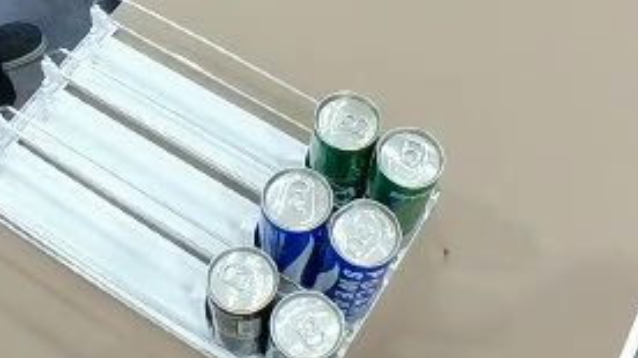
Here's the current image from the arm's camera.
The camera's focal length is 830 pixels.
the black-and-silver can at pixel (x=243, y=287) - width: 4.7 cm
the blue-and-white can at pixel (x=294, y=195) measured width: 4.6 cm
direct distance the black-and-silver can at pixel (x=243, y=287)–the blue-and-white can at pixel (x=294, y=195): 7.5 cm
